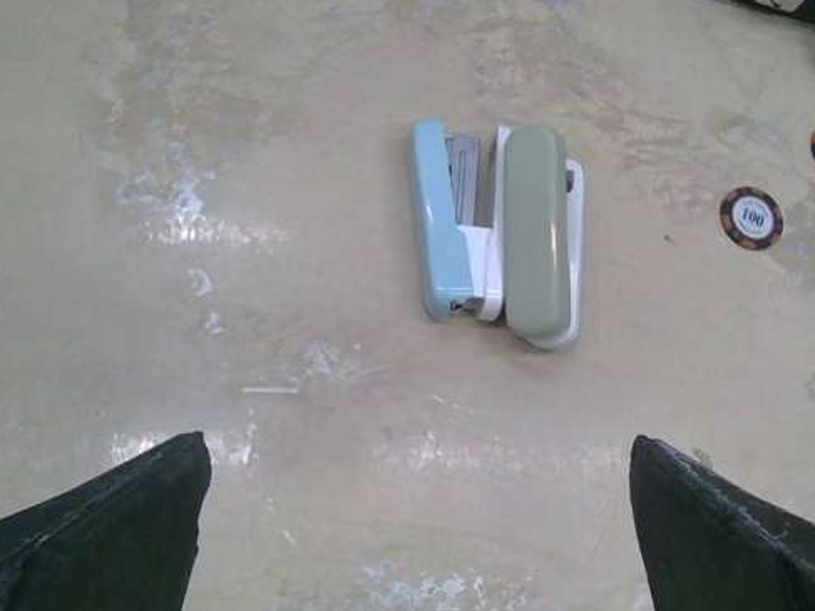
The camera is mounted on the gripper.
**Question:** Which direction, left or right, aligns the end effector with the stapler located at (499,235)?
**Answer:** right

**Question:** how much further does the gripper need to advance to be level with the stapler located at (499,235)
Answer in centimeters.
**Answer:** 19.5

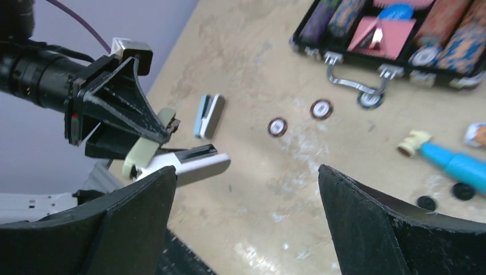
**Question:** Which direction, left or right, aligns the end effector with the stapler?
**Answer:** left

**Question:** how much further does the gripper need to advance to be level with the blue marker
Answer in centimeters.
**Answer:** 9.4

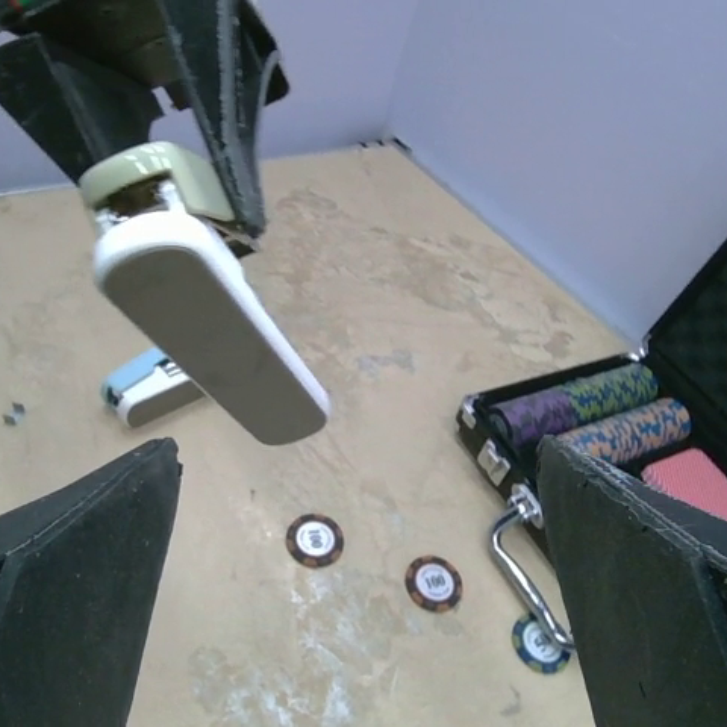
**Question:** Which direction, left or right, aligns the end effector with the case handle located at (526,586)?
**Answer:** right

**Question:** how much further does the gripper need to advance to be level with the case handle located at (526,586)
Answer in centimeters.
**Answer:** 11.8

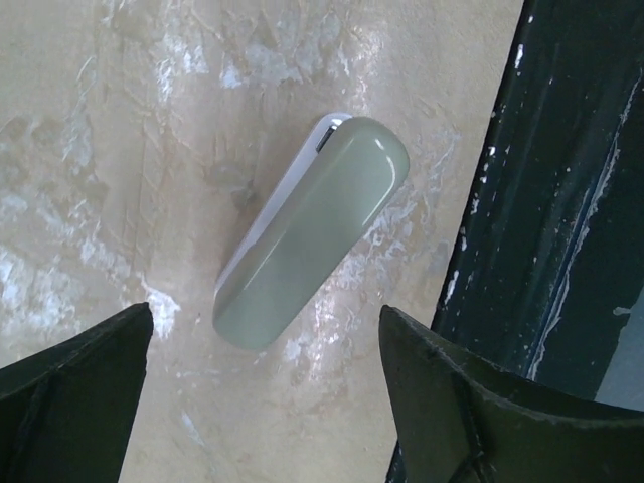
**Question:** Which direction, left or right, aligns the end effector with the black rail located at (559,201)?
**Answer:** right

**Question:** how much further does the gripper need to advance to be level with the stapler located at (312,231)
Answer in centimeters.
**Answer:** 2.6

